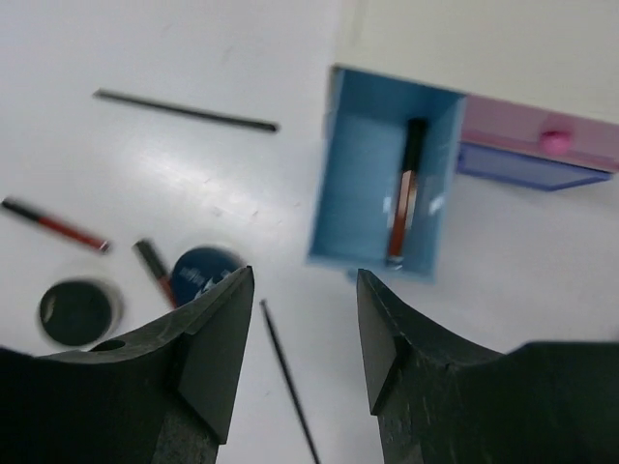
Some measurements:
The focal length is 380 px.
Prompt: Give the straight-line distance between the open blue drawer at <388, 173> and the tool tip.
[A] 29 cm
[B] 15 cm
Response: B

Prompt: By how much should the gripper move forward to bring its tips level with the pink drawer at <521, 130>?
[A] 12 cm
[B] 4 cm
[C] 7 cm
Response: A

